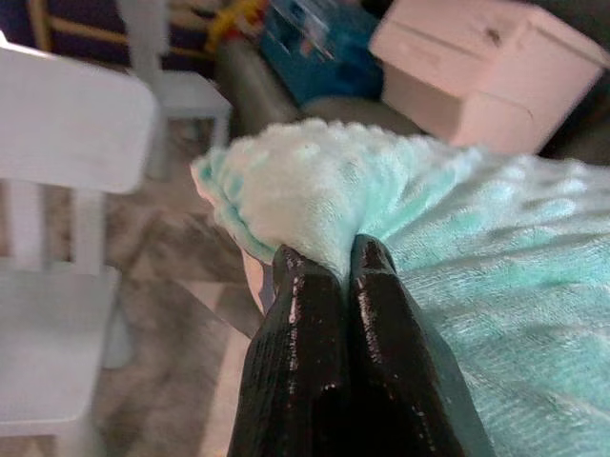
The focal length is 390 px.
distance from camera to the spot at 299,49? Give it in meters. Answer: 1.125 meters
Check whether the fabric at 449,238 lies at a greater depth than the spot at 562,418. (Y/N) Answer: Y
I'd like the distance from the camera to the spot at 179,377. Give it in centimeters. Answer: 90.6 centimeters
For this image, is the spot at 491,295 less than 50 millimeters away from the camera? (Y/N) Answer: N
